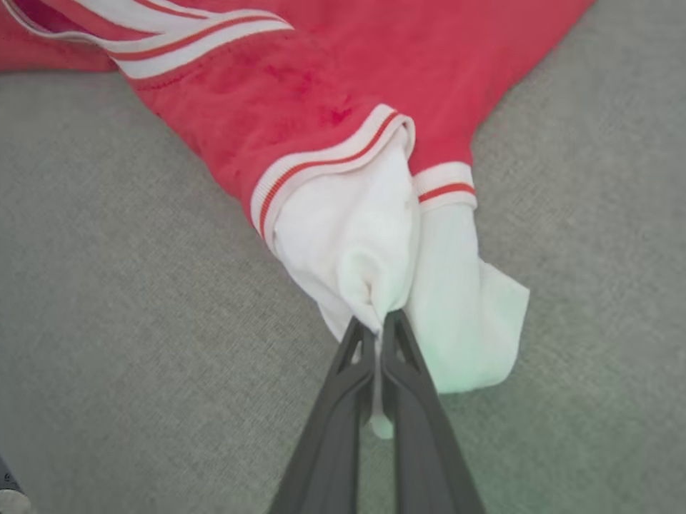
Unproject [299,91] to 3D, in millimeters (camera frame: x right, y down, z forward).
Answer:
(-17, -67, 145)

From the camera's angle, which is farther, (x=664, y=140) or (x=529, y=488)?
(x=664, y=140)

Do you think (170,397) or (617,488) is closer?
(617,488)

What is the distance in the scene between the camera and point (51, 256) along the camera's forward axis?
0.187 m

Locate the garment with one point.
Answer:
[356,242]

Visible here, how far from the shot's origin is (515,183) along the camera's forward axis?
6.25 inches

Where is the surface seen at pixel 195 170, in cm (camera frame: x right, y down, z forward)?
(-7.4, -4.4, 18.3)

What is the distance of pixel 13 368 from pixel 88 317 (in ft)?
0.155

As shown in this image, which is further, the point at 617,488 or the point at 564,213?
the point at 564,213

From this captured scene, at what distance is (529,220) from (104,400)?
20.6 centimetres

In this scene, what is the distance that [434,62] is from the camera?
0.547ft

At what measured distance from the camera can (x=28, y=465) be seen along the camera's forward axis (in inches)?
6.36

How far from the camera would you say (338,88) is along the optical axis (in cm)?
14.6

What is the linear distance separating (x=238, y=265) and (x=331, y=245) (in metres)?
0.074

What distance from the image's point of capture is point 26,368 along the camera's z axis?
175mm

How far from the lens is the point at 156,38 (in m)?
0.155

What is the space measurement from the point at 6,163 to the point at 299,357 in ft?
0.693

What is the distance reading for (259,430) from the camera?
145 millimetres
